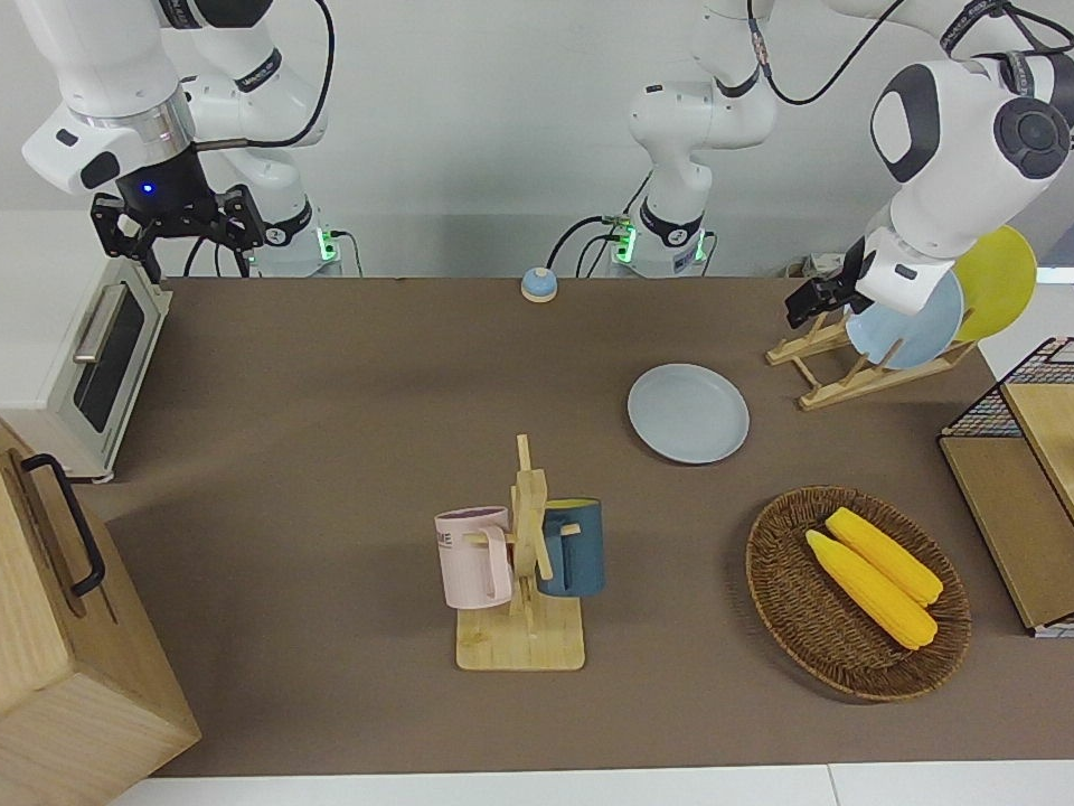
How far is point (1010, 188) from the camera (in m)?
0.59
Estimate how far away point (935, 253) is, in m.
0.68
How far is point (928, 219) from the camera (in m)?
0.66
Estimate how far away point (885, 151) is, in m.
0.67
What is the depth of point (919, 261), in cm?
69.2
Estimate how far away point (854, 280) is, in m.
0.78
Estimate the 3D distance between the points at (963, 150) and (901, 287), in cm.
14.0
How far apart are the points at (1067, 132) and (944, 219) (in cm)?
10.5
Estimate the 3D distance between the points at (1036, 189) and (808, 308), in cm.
25.0
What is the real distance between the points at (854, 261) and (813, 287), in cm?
4.9
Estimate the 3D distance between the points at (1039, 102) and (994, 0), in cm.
19.8
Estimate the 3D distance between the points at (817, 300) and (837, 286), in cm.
3.1
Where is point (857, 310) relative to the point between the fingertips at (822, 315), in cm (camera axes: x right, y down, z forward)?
4.4, -0.6, -0.2
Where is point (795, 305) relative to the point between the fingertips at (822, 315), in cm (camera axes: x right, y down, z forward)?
-6.2, -0.5, -5.9
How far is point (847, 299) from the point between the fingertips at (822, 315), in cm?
8.8
